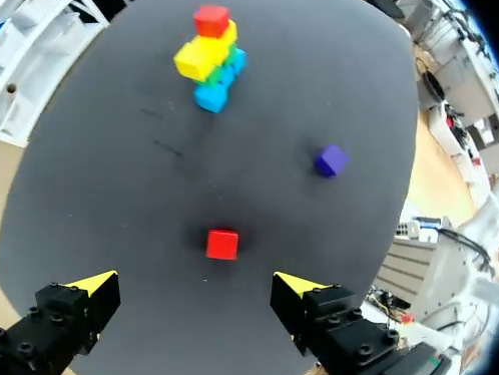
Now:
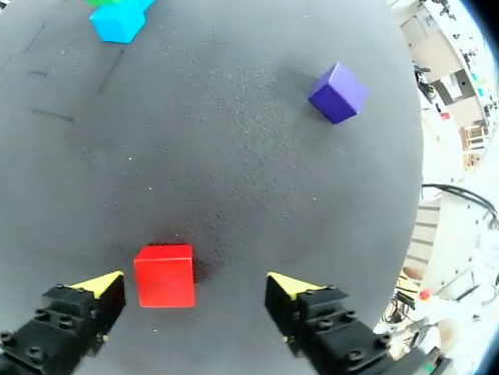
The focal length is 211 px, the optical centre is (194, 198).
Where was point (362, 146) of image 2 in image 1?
[344, 192]
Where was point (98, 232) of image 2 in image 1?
[188, 217]
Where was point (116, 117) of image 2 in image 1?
[207, 158]
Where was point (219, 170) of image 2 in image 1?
[257, 196]
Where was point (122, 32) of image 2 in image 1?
[213, 105]
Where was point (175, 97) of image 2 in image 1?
[240, 154]
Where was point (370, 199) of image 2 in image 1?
[345, 225]
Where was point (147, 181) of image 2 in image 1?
[220, 196]
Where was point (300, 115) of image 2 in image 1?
[304, 171]
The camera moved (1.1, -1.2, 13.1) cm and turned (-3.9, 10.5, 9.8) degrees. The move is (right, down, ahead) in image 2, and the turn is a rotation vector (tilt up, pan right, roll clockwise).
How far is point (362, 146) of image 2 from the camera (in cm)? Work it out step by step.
In image 1: (344, 192)
Lens distortion: too large to triangulate
Depth by eye ≈ 13.0 cm
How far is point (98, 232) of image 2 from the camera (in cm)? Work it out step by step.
In image 1: (188, 217)
Lens distortion: too large to triangulate
Depth by eye ≈ 13.1 cm
